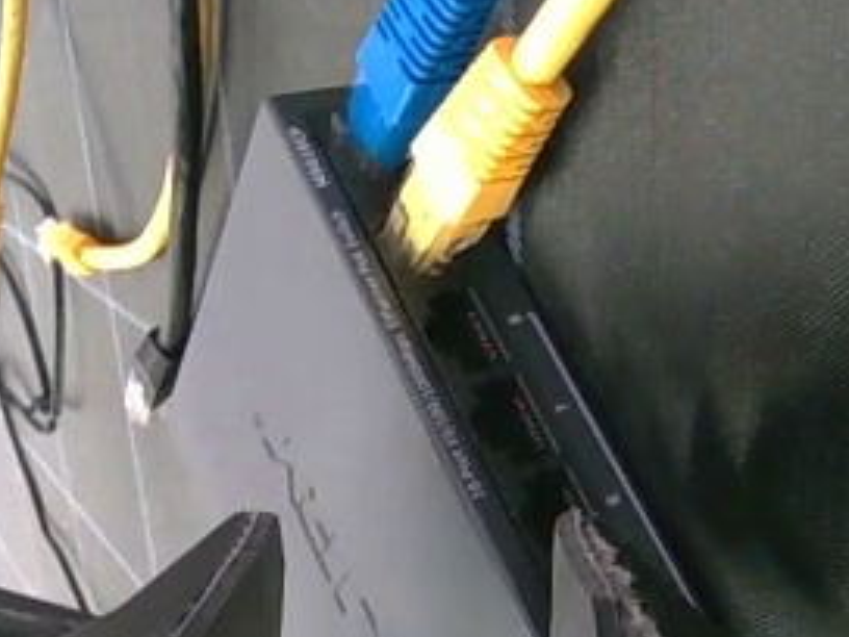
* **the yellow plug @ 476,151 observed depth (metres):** 0.15
